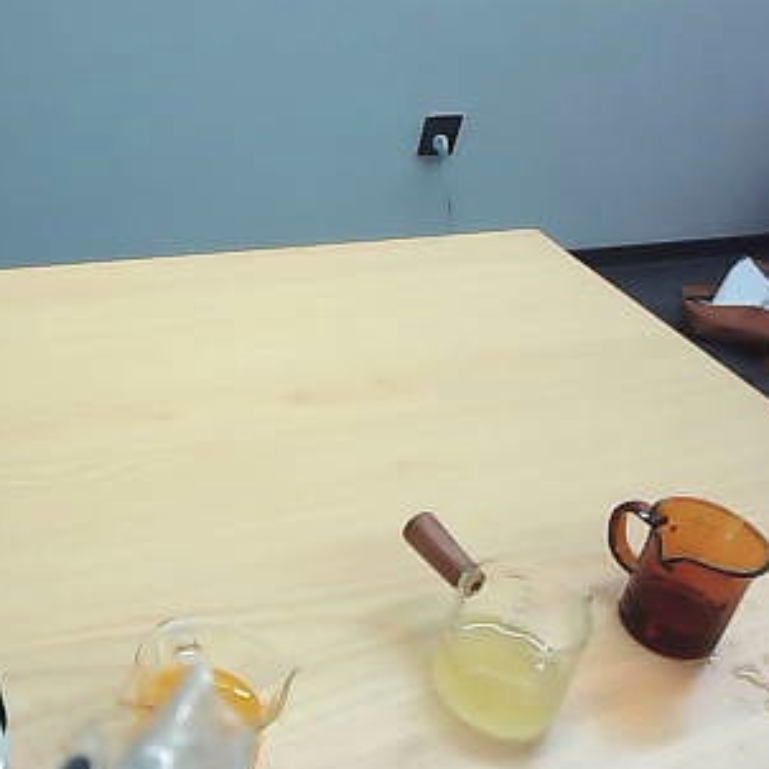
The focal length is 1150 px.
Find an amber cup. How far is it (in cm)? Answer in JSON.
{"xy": [691, 576], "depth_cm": 55.7}
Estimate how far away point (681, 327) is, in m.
2.78
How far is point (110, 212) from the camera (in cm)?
217.1
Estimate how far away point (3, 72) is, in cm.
192.0
